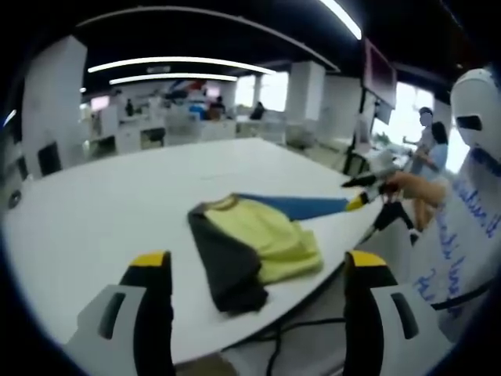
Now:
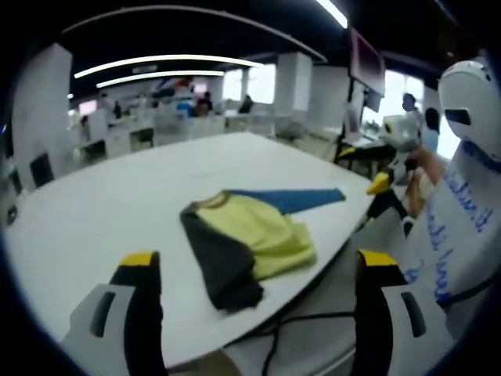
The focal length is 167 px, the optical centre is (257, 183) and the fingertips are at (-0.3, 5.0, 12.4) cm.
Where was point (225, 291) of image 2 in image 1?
[230, 293]
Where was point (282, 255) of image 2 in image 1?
[289, 261]
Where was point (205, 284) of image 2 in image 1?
[209, 286]
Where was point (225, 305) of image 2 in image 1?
[228, 308]
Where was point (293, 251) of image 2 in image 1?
[299, 258]
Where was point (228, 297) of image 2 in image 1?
[234, 299]
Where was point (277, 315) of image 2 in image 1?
[280, 320]
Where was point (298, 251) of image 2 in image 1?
[305, 257]
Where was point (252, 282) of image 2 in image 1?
[257, 286]
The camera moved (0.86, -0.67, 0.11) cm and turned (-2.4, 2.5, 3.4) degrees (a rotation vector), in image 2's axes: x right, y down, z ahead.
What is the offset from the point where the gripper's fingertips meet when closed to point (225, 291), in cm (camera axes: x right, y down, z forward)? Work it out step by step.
Same point in image 1: (230, 293)
Lens distortion: too large to triangulate
Estimated depth ≈ 24.1 cm
Right of the camera ≈ -5.4 cm
Down from the camera ≈ 18.6 cm
From the fingertips = (right, down, depth) - fingertips = (-5.4, 18.6, 24.1) - (-0.3, 5.0, 12.4) = (-5.1, 13.6, 11.7) cm
Would the fingertips close on that exact spot? no
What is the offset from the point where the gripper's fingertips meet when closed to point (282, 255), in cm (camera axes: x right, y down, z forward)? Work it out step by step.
Same point in image 1: (289, 261)
Lens distortion: small
With the camera's turn undone = (289, 261) rotated by (2.4, -2.5, -3.4) degrees = (285, 250)
Parallax in y = 250 - 255 = -5 px, too small to triangulate
Estimated depth ≈ 34.9 cm
Right of the camera ≈ 5.8 cm
Down from the camera ≈ 16.3 cm
From the fingertips = (right, down, depth) - fingertips = (5.8, 16.3, 34.9) - (-0.3, 5.0, 12.4) = (6.1, 11.3, 22.5) cm
Would the fingertips close on that exact spot? no
